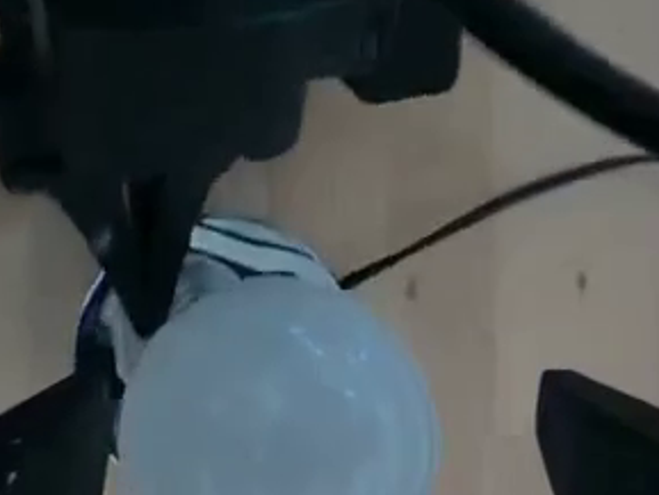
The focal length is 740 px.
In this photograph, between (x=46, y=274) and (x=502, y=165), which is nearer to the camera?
(x=46, y=274)

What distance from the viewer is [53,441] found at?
80 mm

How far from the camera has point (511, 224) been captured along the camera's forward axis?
0.29 m

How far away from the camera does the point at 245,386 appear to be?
0.13 meters

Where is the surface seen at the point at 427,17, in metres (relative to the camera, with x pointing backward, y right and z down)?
(-0.203, 0.026, -0.061)

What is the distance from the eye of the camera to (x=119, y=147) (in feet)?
0.44

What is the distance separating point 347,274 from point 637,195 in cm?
12.0

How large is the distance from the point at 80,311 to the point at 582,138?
0.20 m

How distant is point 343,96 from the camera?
0.27 meters

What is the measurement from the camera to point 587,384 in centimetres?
10.2

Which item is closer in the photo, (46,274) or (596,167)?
(46,274)

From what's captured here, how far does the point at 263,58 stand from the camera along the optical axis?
5.22 inches

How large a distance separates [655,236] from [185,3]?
23.7cm

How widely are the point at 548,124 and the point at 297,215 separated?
10.3 centimetres

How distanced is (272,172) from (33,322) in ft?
0.32

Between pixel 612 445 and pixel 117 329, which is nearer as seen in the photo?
pixel 612 445

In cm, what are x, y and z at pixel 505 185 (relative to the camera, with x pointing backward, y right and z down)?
(-28.8, 6.5, -2.3)

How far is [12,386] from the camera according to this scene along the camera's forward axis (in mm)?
242

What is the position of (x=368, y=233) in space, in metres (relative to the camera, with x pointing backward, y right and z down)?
(-0.275, 0.013, -0.005)

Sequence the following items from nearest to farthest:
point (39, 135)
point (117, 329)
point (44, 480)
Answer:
1. point (44, 480)
2. point (39, 135)
3. point (117, 329)

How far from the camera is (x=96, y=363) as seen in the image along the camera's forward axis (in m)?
0.24

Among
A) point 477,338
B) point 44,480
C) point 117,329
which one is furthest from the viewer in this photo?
point 477,338

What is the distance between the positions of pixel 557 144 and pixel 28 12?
0.22 m
